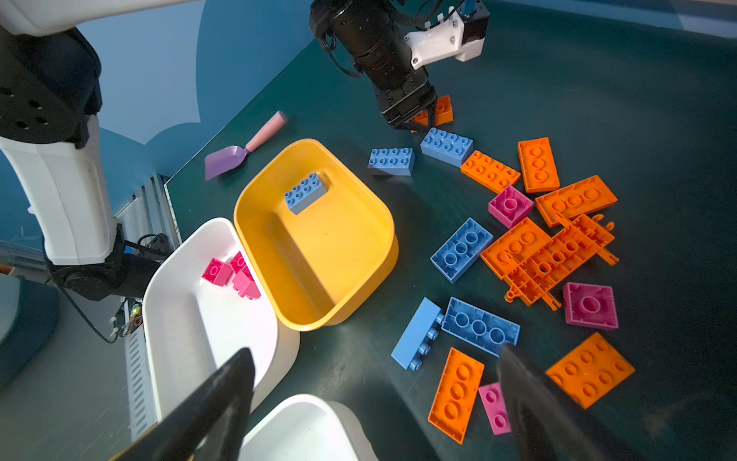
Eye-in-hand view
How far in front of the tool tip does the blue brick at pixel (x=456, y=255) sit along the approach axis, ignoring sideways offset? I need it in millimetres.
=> Around 172 millimetres.
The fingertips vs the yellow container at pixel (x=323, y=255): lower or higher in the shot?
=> Lower.
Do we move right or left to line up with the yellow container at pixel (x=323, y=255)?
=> Left.
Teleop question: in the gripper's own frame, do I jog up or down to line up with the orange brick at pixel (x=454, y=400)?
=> Down.
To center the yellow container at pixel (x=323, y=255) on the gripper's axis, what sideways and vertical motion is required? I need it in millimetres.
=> 62 millimetres left, 127 millimetres down.
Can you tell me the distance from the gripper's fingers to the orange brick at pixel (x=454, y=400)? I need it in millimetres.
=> Around 198 millimetres.
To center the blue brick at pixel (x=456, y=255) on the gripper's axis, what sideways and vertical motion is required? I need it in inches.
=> 3.9 inches right, 3.2 inches down.
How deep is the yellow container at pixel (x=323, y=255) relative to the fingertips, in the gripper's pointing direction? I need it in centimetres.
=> Around 24.0 centimetres.
